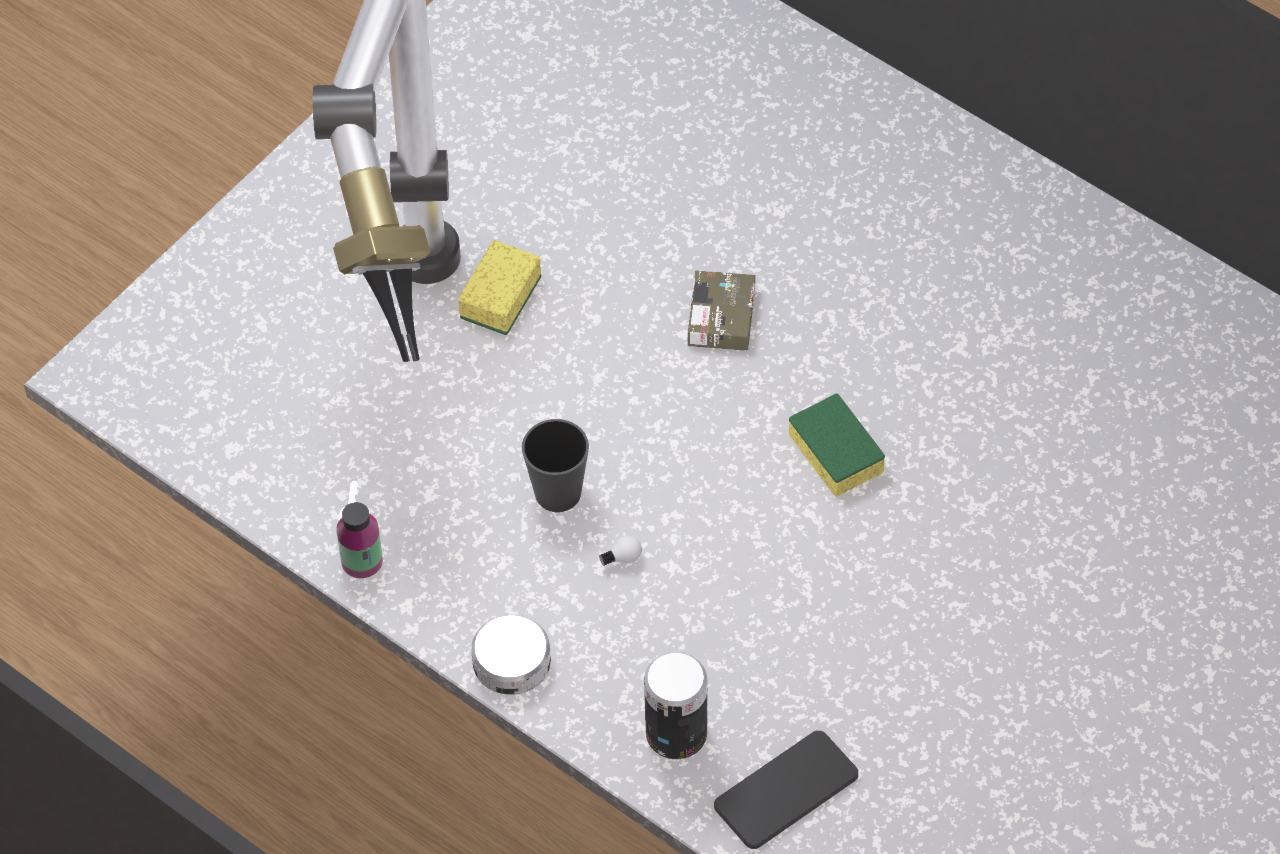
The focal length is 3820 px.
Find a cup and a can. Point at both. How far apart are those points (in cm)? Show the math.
Cup: pixel (556, 463), depth: about 426.8 cm
Can: pixel (675, 705), depth: about 398.1 cm
Difference in the image plane: about 28.1 cm
Depth difference = 426.8 - 398.1 = 28.7 cm
Distance = sqrt(difference in the image plane^2 + depth difference^2) = sqrt(28.1^2 + 28.7^2) = 40.2 cm
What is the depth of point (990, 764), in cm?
407.1
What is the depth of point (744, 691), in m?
4.13
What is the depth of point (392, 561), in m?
4.22
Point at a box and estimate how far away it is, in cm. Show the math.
Position in the image: (721, 310)
Opposite edges: (691, 307), (751, 313)
Size in the image = sqrt((751 - 691)^2 + (313 - 307)^2) = 60 px
Actual size: about 6.9 cm
Depth = focal length * actual size / size in the image = 3820 * 6.9 / 60 = 439.3 cm
